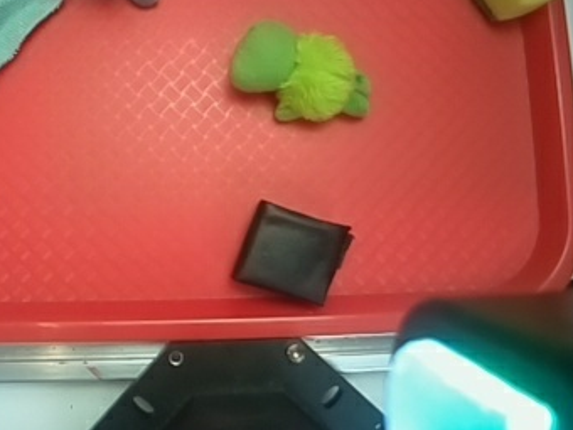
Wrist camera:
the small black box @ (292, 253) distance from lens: 27.6 cm
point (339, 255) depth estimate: 28.2 cm
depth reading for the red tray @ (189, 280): 28.6 cm
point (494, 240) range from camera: 31.7 cm
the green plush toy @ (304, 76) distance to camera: 27.0 cm
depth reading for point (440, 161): 31.2 cm
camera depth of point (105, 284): 27.9 cm
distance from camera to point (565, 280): 31.0 cm
